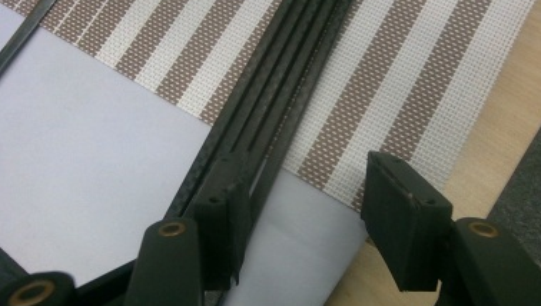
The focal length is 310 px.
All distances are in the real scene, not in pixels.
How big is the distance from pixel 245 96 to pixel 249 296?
2.94 inches

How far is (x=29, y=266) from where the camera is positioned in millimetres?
121

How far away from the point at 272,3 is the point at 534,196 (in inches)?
32.33

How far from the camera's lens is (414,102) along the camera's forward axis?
12.0 cm

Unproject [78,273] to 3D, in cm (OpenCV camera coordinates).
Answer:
(-7.2, 4.6, 11.8)

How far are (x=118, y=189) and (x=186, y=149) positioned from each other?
31mm

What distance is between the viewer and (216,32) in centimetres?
13.4

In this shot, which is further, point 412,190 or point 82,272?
point 82,272

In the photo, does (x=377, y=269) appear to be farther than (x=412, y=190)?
Yes

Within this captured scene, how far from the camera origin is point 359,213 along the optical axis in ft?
0.374

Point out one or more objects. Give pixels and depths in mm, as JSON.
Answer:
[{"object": "striped mat", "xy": [405, 67], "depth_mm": 123}]

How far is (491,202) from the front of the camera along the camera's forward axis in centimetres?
12.7

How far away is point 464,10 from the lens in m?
0.125

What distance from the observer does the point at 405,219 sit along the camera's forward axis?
7.1cm

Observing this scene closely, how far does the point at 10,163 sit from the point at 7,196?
1.4 cm

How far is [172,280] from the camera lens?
53 mm

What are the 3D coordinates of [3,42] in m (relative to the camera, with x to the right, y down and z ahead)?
(-0.122, -0.051, 0.145)
